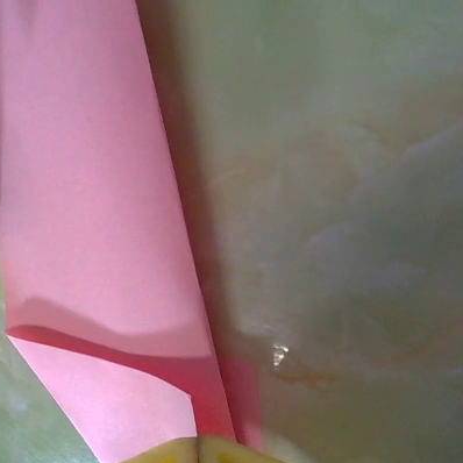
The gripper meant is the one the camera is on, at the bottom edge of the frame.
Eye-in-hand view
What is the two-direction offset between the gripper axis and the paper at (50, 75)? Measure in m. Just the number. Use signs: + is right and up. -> (-0.038, 0.071)
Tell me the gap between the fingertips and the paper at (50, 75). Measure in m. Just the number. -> 0.101
